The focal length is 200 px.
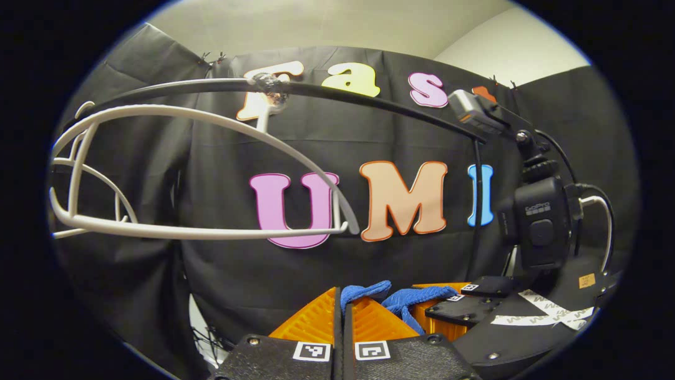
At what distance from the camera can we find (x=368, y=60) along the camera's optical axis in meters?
0.727

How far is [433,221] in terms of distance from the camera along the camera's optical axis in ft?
2.071

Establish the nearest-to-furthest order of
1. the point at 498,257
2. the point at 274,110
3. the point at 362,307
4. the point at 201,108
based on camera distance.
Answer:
the point at 362,307 < the point at 274,110 < the point at 498,257 < the point at 201,108

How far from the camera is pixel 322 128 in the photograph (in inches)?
26.69

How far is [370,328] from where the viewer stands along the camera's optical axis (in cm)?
7.8

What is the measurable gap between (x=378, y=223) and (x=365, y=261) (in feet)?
0.537

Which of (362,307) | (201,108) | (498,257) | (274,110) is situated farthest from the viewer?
(201,108)

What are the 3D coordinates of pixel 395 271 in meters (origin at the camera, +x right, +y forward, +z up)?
(0.210, 0.644, -0.334)

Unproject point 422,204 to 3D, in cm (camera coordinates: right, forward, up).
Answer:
(28.8, 63.1, -5.6)

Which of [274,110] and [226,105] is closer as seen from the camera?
[274,110]

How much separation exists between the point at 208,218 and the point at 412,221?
2.485 ft

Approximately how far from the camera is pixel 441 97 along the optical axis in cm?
70.9

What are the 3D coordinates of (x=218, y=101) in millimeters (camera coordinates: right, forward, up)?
(-530, 689, 451)

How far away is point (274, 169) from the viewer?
0.684m

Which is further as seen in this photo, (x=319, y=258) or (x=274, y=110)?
(x=319, y=258)

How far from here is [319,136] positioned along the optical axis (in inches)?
26.47

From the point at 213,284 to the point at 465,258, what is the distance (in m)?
1.043

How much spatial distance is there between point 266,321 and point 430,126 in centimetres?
112.6

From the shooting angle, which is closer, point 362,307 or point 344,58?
point 362,307

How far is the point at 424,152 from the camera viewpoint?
0.658 metres

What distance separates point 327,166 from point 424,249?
0.484 metres

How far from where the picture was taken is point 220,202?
667 millimetres

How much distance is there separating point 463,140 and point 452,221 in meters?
0.377
